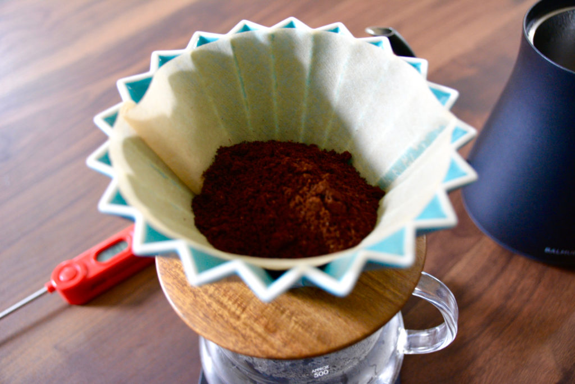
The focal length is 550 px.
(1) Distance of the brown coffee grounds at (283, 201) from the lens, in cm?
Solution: The camera is 20.1 cm from the brown coffee grounds at (283, 201).
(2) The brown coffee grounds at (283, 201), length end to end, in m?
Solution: It measures roughly 0.068 m.
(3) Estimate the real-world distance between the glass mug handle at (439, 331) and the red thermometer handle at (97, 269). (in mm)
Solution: approx 166 mm
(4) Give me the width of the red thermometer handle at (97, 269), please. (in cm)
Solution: roughly 2.2 cm
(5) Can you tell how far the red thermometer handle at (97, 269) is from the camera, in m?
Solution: Looks like 0.274 m.
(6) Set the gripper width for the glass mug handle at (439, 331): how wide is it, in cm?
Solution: My estimate is 3.1 cm.
